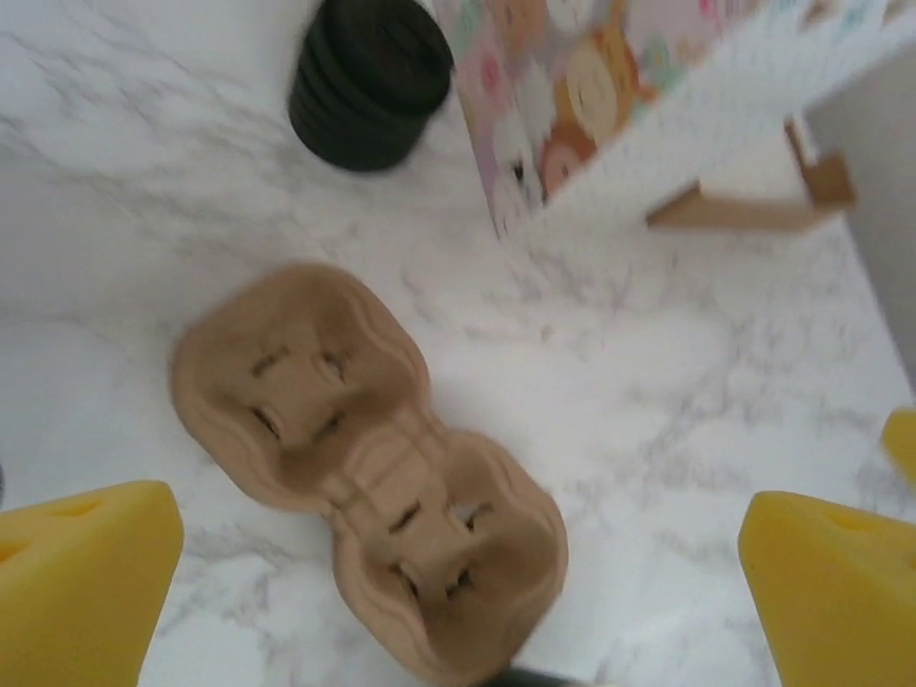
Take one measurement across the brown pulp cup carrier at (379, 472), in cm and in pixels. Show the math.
Actual span ≈ 21.0 cm
Edges: (228, 302), (526, 638)
Apparent span = √((526 - 228)² + (638 - 302)²) = 449 px
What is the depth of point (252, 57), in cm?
35.8
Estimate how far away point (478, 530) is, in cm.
31.1
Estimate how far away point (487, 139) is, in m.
0.40
